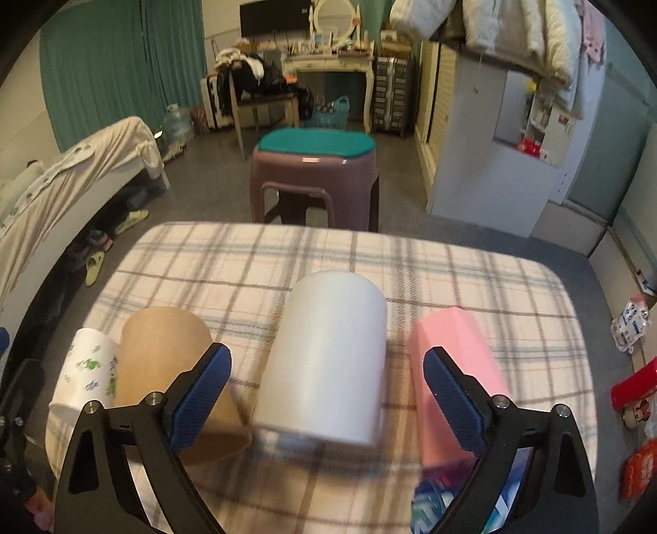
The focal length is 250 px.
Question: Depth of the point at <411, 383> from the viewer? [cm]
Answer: 17.0 cm

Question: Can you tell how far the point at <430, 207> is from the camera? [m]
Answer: 1.104 m

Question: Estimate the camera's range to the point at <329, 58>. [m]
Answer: 1.445 m

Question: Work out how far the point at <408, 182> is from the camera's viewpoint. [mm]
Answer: 1355 mm

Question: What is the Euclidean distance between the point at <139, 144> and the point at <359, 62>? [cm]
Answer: 165.6 cm

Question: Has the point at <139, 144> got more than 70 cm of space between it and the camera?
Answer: yes

